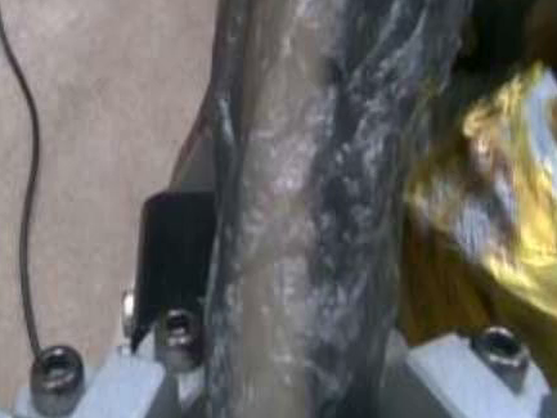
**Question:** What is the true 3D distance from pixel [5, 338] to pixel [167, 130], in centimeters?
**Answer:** My estimate is 21.1 cm.

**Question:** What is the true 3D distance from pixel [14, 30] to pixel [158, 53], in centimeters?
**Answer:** My estimate is 16.0 cm.

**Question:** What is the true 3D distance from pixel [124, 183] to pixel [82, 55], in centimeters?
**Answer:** My estimate is 13.4 cm.

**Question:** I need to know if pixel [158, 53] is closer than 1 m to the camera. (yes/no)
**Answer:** yes

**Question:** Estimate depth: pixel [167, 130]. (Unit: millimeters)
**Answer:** I'd say 602 mm.

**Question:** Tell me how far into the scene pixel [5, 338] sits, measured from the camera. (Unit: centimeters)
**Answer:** Pixel [5, 338] sits about 48.8 cm away.

